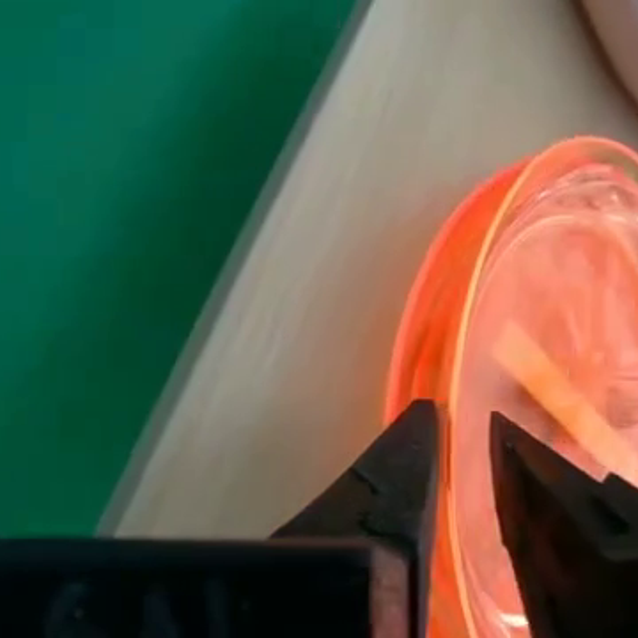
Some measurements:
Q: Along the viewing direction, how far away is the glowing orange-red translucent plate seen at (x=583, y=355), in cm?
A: 18.6 cm.
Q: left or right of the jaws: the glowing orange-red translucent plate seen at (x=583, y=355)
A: Right.
